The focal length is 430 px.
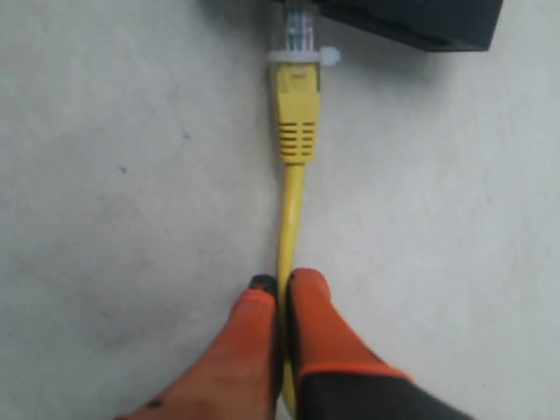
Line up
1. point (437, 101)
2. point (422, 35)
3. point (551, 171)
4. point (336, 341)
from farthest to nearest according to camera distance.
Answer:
point (551, 171) > point (437, 101) > point (422, 35) > point (336, 341)

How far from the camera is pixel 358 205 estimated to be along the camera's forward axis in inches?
5.71

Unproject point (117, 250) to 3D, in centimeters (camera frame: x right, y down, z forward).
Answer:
(-4.3, 1.5, 11.5)

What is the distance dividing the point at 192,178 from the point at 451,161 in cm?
9.5

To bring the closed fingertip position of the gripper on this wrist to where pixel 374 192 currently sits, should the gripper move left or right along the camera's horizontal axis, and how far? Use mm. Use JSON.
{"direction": "right", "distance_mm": 31}

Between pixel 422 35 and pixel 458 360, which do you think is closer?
pixel 422 35

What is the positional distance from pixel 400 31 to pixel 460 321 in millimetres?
126

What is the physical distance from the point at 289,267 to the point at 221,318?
0.03 metres

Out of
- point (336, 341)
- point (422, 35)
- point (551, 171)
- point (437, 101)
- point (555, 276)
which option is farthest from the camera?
point (555, 276)

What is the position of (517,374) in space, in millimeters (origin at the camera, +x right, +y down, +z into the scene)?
(117, 89, 213)

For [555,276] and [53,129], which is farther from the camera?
[555,276]

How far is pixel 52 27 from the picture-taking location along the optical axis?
0.10 metres

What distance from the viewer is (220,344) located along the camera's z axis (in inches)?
3.18

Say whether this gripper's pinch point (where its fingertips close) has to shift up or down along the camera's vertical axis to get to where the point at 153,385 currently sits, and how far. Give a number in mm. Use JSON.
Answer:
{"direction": "down", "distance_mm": 24}

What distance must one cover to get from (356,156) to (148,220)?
67 millimetres

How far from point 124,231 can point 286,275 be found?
0.04 m

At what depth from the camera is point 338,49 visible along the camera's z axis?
0.13 meters

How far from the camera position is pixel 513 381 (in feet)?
0.70

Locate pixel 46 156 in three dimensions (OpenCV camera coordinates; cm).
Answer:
(-5.5, -0.9, 10.2)

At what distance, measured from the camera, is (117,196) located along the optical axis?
112 mm

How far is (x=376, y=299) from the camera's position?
0.16 meters

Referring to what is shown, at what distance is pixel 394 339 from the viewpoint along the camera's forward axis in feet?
0.56

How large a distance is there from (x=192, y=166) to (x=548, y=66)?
14.1 centimetres

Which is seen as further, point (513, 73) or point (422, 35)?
point (513, 73)

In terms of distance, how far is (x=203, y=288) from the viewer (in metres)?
0.13

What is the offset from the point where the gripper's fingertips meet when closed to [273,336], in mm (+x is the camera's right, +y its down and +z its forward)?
(-3, -5, -33)

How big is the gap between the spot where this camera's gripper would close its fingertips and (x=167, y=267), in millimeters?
35
